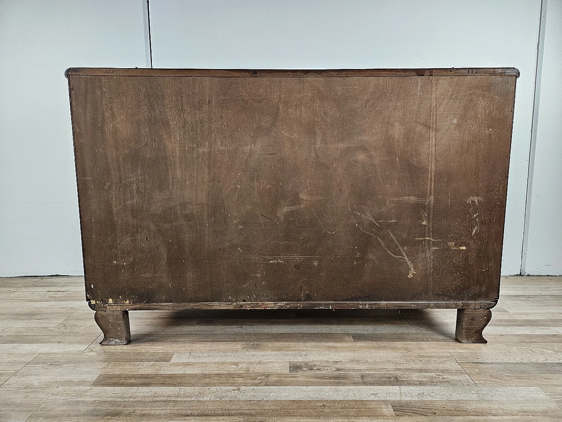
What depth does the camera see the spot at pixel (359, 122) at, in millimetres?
Approx. 1439 millimetres
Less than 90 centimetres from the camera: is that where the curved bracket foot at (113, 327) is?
No
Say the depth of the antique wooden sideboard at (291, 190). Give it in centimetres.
Approx. 147.3 centimetres
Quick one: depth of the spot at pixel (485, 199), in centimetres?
Approx. 145.1 centimetres
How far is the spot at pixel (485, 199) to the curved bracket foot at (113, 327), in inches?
Approx. 49.2 inches
